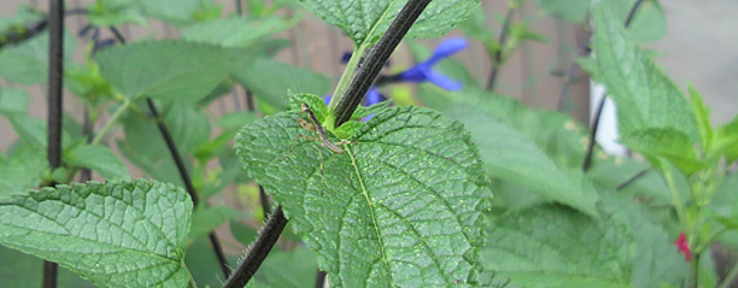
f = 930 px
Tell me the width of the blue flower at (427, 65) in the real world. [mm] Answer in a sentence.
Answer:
The width of the blue flower at (427, 65) is 22 millimetres.
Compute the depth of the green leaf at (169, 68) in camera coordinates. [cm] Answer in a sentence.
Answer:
The range from the camera to the green leaf at (169, 68) is 45.5 centimetres.
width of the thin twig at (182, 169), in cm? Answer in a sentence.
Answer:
Width-wise, the thin twig at (182, 169) comes in at 0.4 centimetres.
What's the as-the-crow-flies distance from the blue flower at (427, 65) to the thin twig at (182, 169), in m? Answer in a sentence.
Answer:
The blue flower at (427, 65) and the thin twig at (182, 169) sit about 0.154 metres from each other.
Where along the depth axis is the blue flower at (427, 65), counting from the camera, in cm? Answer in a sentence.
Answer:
The blue flower at (427, 65) lies at roughly 53.9 centimetres from the camera.
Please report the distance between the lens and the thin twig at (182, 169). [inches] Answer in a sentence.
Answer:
The z-distance from the camera to the thin twig at (182, 169) is 19.0 inches.
